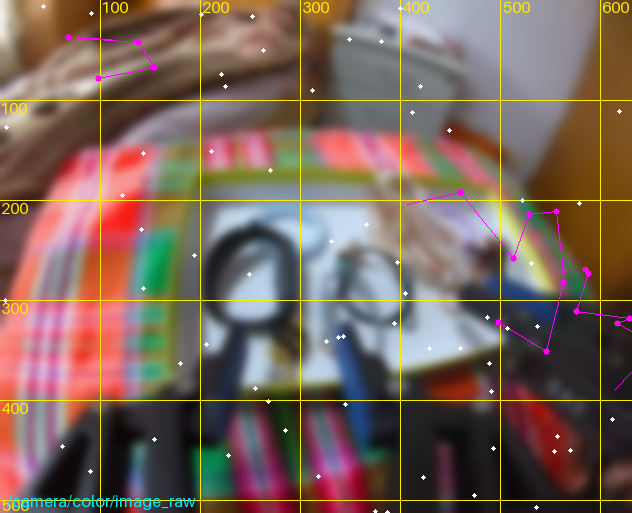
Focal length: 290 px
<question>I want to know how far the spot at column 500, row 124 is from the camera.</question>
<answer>40in</answer>
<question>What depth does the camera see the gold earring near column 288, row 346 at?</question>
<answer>6in</answer>
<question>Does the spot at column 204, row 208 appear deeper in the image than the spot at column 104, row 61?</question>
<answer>No</answer>
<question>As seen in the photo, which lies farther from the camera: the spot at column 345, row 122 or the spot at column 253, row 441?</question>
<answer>The spot at column 345, row 122</answer>
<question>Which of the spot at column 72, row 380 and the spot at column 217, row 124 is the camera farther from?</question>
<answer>The spot at column 217, row 124</answer>
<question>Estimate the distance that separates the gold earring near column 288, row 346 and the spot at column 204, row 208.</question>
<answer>5in</answer>
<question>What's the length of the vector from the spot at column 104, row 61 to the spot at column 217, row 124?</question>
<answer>23in</answer>
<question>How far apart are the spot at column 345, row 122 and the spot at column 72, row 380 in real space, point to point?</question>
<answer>36in</answer>
